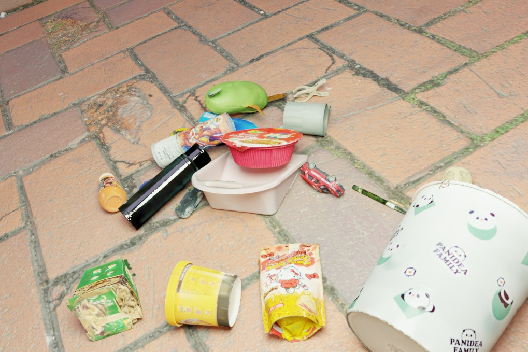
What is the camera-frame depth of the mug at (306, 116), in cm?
123.5
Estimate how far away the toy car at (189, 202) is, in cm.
112.8
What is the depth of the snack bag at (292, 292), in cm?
89.3
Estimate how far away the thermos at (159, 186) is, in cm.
114.6
